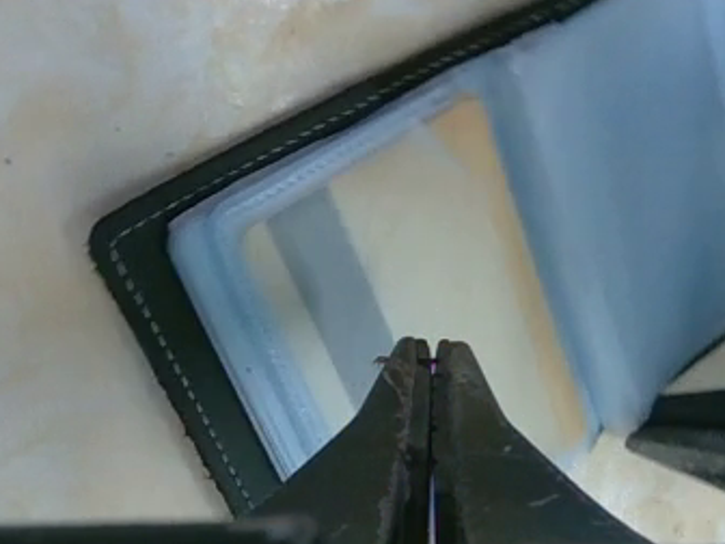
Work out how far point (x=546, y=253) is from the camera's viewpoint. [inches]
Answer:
Approximately 7.6in.
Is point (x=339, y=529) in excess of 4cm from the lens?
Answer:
yes
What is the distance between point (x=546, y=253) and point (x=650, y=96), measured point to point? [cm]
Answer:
Approximately 4.1cm.
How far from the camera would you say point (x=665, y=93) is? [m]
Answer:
0.198m from the camera.
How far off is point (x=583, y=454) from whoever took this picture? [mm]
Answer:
It's roughly 221mm from the lens.
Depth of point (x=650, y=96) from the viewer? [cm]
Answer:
That's 19.6cm.
